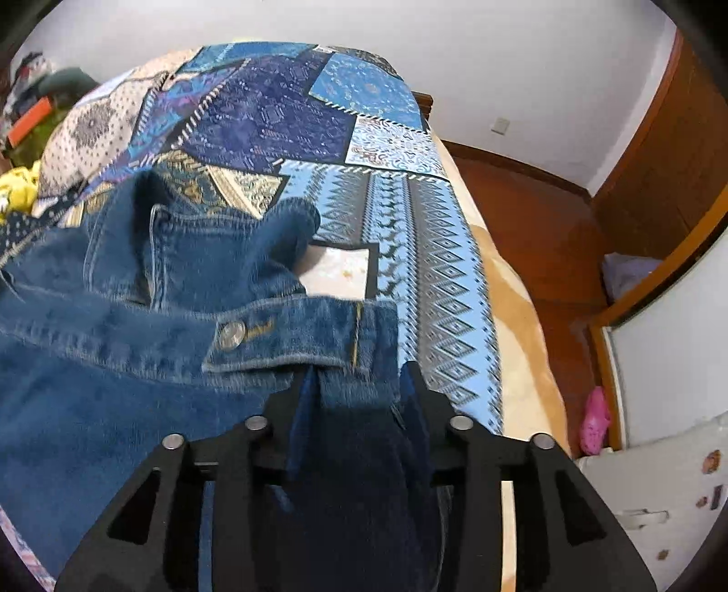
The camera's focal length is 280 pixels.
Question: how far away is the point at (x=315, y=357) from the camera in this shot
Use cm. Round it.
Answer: 11 centimetres or so.

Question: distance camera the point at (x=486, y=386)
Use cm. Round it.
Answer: I'd estimate 15 centimetres.

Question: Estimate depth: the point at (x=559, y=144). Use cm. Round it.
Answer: The depth is 109 centimetres.

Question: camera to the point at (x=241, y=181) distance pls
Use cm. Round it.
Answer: Maybe 26 centimetres.

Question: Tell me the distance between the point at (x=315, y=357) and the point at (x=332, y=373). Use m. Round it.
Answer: Straight line: 0.01 metres.

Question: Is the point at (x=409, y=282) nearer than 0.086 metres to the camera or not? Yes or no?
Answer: No

